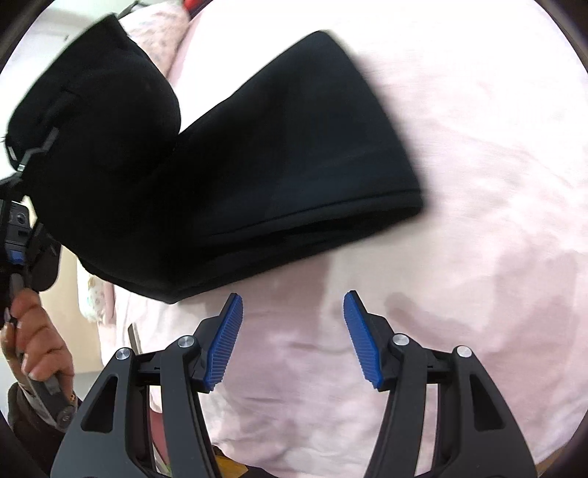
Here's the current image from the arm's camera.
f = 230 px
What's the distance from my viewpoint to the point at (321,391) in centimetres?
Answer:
roughly 16.3 cm
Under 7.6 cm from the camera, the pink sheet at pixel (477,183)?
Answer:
no
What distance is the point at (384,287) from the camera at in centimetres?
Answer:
roughly 14.7 cm
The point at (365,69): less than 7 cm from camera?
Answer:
no
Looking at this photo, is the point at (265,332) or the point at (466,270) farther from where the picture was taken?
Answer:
the point at (265,332)
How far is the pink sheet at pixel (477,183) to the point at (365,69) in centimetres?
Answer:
roughly 14.3 cm
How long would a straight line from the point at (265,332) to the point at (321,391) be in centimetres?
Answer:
roughly 7.6 cm
